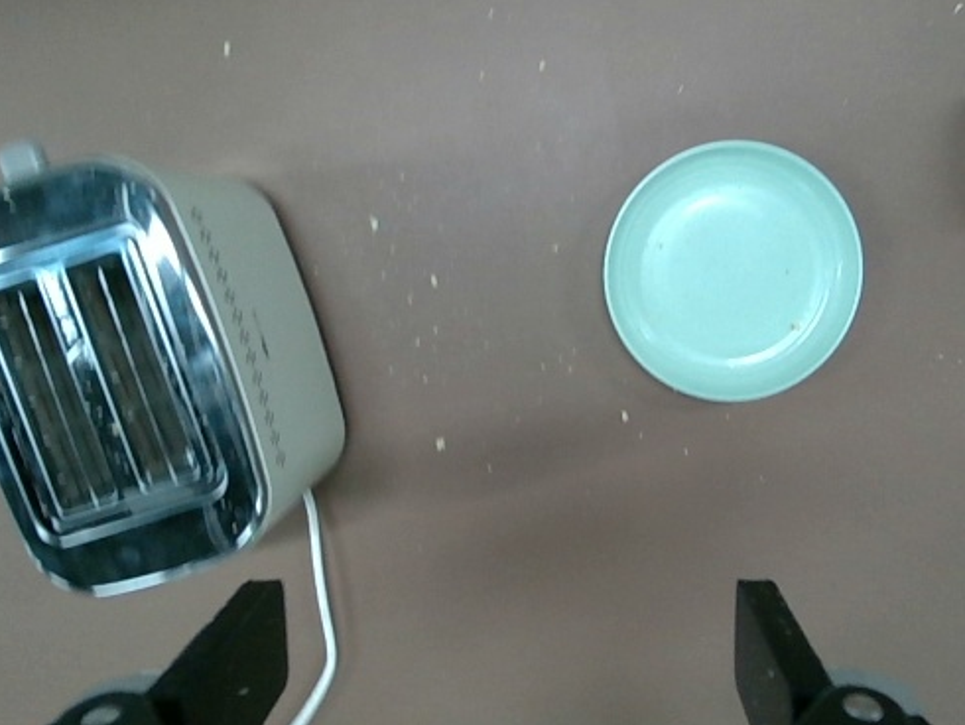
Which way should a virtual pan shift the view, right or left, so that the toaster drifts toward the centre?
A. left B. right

A

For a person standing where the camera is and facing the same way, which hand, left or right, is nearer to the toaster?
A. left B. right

A

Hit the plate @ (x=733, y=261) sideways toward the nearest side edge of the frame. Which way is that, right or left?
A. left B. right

B

